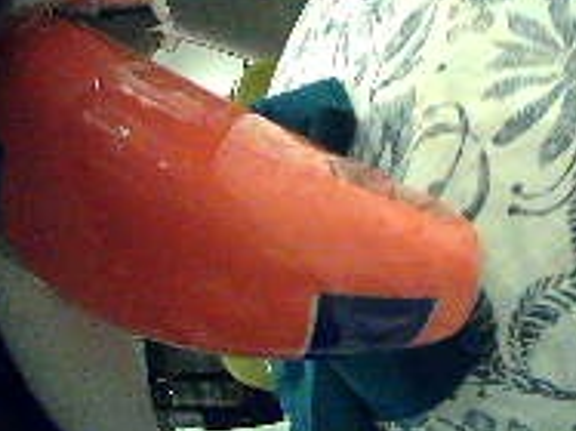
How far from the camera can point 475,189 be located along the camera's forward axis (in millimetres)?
86

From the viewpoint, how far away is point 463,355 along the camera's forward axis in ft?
0.294

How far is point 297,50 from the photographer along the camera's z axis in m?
0.466

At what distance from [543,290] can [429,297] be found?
0.168ft

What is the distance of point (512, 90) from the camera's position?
61 millimetres

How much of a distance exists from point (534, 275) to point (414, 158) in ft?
0.317

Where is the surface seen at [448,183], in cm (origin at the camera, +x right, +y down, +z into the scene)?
(8.4, -1.5, 10.2)

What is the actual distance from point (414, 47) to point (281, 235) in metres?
0.170

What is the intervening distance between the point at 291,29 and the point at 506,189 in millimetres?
1805

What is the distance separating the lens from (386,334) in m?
0.076

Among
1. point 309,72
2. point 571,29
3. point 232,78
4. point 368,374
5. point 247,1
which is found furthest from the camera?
point 232,78

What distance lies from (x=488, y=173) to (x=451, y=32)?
0.103 metres

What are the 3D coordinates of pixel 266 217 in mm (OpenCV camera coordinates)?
(-5, 0, 59)

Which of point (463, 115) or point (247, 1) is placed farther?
point (247, 1)

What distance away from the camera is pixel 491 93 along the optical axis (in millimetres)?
73

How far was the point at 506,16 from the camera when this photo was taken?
5.4 centimetres

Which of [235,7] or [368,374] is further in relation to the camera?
[235,7]

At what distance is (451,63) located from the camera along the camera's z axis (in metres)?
0.095

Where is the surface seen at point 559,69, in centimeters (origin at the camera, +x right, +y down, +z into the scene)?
(10.9, -5.9, 3.7)

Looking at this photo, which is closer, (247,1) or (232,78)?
(247,1)

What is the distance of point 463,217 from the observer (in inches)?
3.66

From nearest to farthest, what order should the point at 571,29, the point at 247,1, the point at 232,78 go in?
1. the point at 571,29
2. the point at 247,1
3. the point at 232,78

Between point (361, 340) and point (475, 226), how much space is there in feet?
0.244
